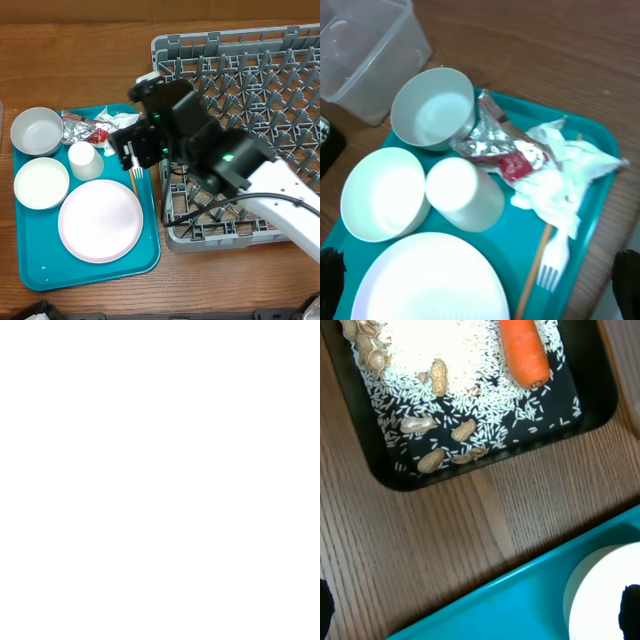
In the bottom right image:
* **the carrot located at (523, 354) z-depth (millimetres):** 225
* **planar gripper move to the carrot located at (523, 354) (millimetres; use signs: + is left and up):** [-35, 63]
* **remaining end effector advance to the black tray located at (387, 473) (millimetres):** 144
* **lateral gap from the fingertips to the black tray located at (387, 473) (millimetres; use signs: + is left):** 68
